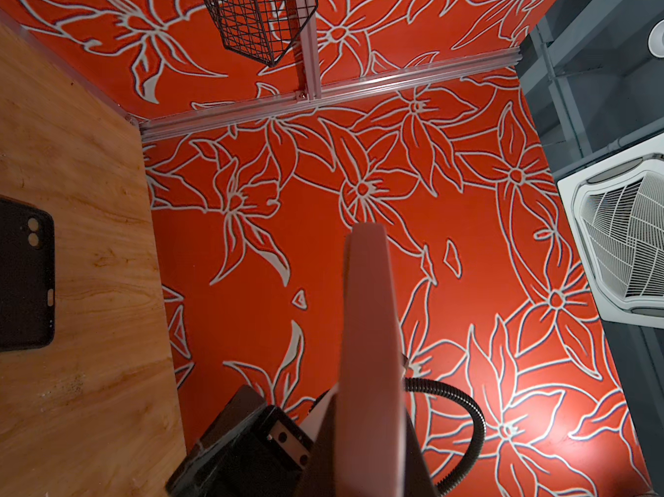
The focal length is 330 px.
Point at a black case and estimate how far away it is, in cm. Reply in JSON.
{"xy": [16, 274], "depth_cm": 35.6}
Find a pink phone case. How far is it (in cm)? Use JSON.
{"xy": [369, 346], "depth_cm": 6.8}
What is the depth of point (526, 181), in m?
0.83
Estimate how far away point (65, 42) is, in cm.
51.4
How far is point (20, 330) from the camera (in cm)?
34.7
